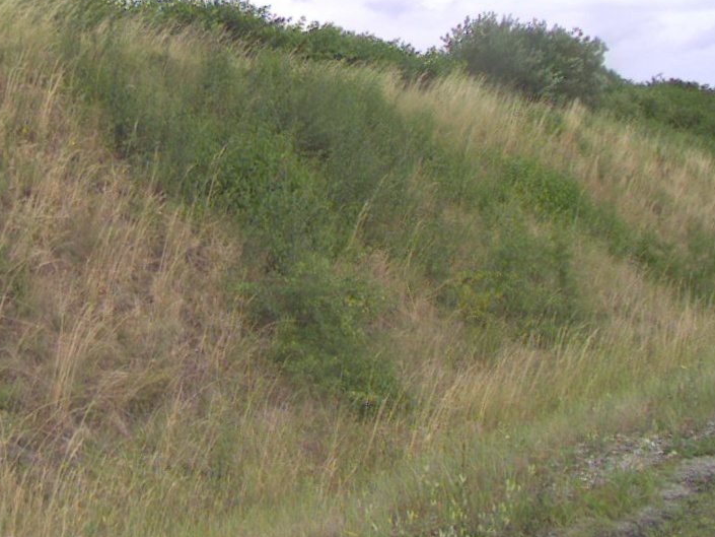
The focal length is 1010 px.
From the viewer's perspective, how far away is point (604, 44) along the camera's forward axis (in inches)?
2262

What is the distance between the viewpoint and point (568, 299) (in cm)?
1315

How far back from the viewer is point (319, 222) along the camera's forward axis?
38.3 ft

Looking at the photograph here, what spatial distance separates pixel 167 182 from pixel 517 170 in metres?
10.1

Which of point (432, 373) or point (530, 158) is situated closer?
point (432, 373)

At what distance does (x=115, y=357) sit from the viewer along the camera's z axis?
786 cm

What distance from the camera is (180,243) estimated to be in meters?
9.77

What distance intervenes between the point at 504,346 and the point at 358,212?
226 centimetres

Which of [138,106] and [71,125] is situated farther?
[138,106]

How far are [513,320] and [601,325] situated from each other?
2187 millimetres

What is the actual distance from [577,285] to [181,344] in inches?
271

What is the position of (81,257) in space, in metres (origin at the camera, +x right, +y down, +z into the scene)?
(-2.41, -0.08, 8.67)

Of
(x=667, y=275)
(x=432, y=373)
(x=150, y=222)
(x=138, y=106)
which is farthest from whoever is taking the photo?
(x=667, y=275)

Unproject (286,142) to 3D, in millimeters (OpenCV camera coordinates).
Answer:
(-867, -1469, 12435)

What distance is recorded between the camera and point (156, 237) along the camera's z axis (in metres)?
9.70

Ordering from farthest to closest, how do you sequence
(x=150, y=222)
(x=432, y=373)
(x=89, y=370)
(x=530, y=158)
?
(x=530, y=158) > (x=432, y=373) > (x=150, y=222) > (x=89, y=370)

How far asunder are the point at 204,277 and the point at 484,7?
154 feet

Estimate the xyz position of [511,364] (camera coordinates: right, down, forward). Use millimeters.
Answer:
(1567, 982, 11619)

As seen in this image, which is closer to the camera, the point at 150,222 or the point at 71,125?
the point at 150,222

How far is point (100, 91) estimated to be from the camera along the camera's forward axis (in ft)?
39.0

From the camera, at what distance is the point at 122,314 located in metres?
8.34

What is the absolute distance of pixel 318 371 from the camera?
29.7ft

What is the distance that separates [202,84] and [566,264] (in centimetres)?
514
